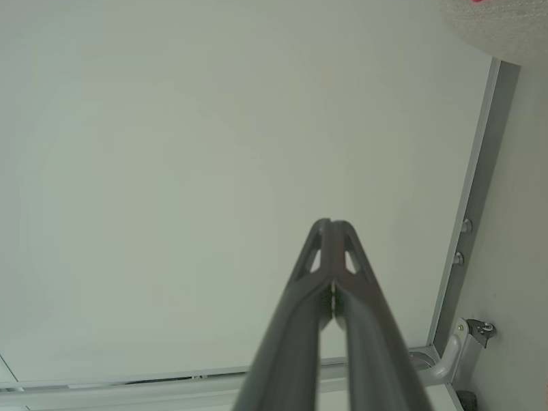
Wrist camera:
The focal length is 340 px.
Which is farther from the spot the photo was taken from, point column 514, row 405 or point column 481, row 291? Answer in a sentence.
Ranking point column 514, row 405 and point column 481, row 291 by depth, the farther comes out as point column 481, row 291.
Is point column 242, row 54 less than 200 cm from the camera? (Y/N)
Y
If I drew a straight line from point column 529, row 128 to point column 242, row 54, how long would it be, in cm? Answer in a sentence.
Point column 242, row 54 lies at a distance from point column 529, row 128 of about 59.7 cm.
